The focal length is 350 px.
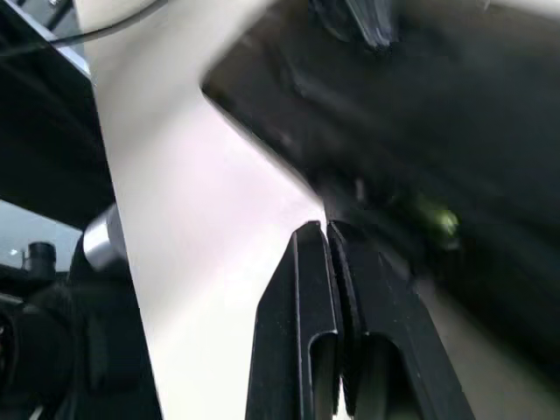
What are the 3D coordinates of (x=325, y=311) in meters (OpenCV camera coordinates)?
(0.009, 0.018, 0.062)

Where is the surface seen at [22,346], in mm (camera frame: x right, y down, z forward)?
(-184, 100, 248)

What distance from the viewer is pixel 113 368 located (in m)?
0.272

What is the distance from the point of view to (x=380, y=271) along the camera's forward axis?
0.224ft

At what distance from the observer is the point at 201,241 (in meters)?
0.156

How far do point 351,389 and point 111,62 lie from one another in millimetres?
279

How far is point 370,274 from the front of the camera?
6.8cm

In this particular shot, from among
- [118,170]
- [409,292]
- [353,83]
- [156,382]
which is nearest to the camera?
[409,292]

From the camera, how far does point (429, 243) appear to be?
7.7cm

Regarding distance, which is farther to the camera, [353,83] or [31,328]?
[31,328]

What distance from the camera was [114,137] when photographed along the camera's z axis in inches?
8.77

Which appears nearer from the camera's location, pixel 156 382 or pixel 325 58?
pixel 325 58

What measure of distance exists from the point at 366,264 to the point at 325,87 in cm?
4.8

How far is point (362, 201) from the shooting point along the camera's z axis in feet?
0.278

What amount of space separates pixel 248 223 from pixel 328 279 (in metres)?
0.081

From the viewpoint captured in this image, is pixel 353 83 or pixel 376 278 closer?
pixel 376 278

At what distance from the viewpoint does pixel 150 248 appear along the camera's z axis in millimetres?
171

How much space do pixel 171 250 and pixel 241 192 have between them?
0.044 m

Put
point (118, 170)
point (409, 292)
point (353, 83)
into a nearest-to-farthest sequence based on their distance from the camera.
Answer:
1. point (409, 292)
2. point (353, 83)
3. point (118, 170)

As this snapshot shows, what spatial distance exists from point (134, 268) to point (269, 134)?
0.373 feet

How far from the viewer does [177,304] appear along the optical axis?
0.150 meters

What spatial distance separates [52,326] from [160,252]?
18.5 cm

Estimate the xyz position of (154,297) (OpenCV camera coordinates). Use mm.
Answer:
(-56, 41, 158)
